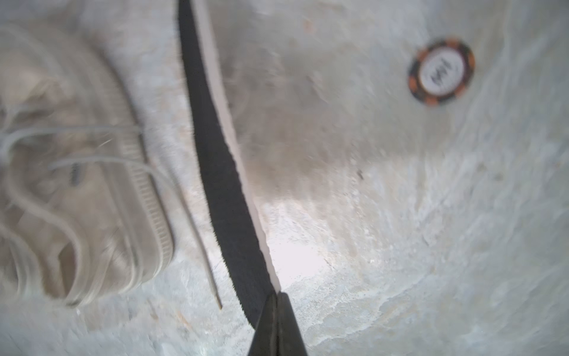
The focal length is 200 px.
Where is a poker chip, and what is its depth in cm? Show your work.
Location: (441, 71)
Opposite edges: (416, 57), (466, 86)
Size in the image = sqrt((466 - 416)**2 + (86 - 57)**2) = 58 px
Physical size ~ 4.0 cm
Depth = focal length * physical size / size in the image = 200 * 4.0 / 58 = 13.8 cm
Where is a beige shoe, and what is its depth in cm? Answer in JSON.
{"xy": [86, 238], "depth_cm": 17.6}
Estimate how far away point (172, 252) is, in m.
0.227
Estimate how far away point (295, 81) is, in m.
0.171
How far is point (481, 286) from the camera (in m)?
0.164
